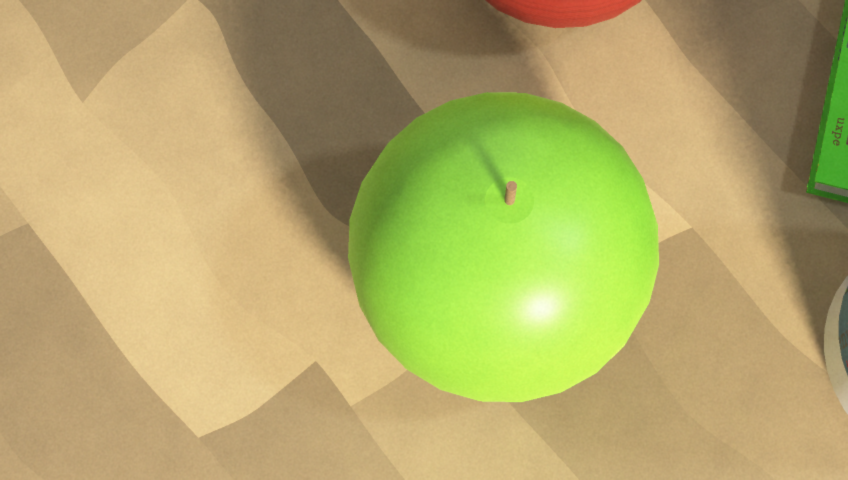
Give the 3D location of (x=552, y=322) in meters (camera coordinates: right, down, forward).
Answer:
(0.031, 0.020, 0.320)

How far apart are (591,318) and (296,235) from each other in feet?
0.357

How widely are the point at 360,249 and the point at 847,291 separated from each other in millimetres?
138

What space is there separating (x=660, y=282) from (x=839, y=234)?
0.182 feet

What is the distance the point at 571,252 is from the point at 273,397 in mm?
109

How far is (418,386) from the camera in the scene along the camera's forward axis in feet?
1.252

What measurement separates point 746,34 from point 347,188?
5.23 inches

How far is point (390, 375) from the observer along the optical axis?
38.3cm

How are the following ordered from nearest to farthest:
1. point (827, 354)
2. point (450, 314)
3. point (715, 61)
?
point (450, 314), point (827, 354), point (715, 61)

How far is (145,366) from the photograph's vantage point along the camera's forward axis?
0.384 metres

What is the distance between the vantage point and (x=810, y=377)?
381 millimetres

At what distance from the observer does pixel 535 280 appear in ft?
1.038

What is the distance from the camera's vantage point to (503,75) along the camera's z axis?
410 mm

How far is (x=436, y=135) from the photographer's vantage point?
33.1cm

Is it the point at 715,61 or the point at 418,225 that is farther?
the point at 715,61

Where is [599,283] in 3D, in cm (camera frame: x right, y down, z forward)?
(4.2, 1.0, 32.1)

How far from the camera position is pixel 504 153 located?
32.4 centimetres

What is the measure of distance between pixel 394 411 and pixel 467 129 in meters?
0.093

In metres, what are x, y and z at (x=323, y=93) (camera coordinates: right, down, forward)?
(-0.031, -0.045, 0.409)

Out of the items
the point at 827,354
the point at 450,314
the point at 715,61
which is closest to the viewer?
the point at 450,314

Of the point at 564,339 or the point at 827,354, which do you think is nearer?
the point at 564,339

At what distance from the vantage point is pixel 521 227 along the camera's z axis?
0.317m

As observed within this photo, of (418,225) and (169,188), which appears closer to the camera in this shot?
(418,225)
